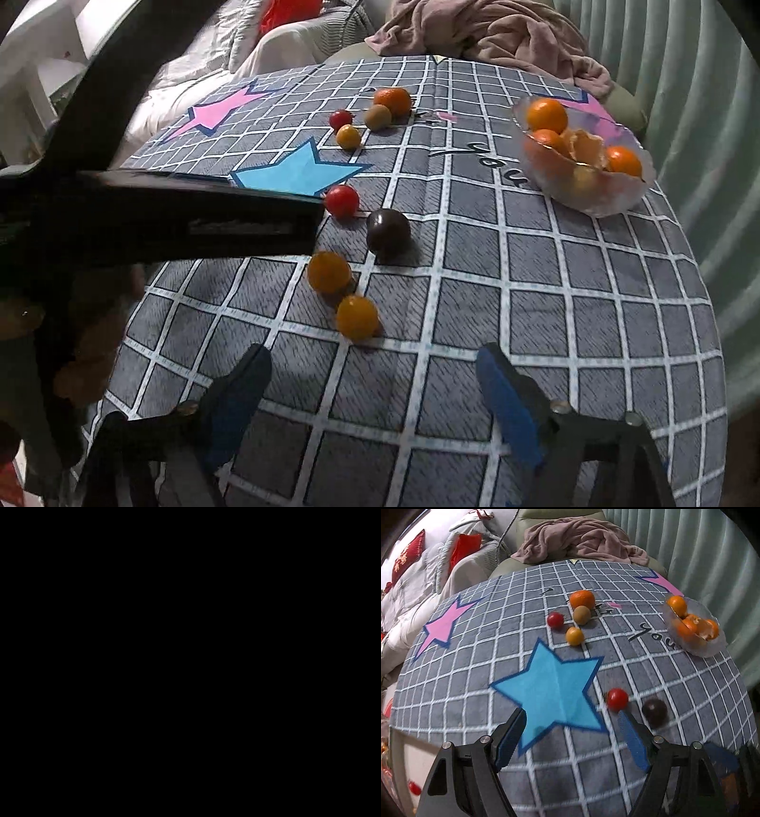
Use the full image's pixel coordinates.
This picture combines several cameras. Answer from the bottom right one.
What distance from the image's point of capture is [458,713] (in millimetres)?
131

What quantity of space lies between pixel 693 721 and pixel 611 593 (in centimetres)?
25.2

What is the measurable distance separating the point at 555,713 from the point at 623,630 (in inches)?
5.67

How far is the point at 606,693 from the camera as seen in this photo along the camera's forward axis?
0.14 meters

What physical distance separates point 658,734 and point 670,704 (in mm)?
39

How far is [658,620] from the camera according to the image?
208 millimetres

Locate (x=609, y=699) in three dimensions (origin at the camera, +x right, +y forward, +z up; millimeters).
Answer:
(34, 127, -26)

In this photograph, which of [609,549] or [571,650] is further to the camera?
[609,549]

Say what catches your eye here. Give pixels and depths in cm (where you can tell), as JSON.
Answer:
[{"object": "red tomato", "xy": [616, 699], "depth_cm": 12.5}, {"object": "dark round fruit", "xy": [654, 709], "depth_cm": 11.4}, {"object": "yellow fruit", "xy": [574, 636], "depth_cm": 16.6}, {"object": "brown fruit", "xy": [581, 614], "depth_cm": 18.4}, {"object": "grey checked cloth", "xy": [475, 675], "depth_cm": 15.9}, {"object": "pale curtain", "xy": [712, 568]}]

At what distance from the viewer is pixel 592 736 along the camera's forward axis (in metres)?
0.12

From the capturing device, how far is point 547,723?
13.0 centimetres

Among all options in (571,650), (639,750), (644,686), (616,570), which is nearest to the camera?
(639,750)

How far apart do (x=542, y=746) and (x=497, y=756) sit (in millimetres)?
61

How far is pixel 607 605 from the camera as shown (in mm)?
221

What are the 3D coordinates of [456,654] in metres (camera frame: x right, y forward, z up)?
(-0.186, 0.179, 0.027)

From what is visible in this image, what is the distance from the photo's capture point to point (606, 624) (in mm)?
196

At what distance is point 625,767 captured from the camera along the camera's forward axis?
10.6 centimetres

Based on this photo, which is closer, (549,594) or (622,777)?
(622,777)
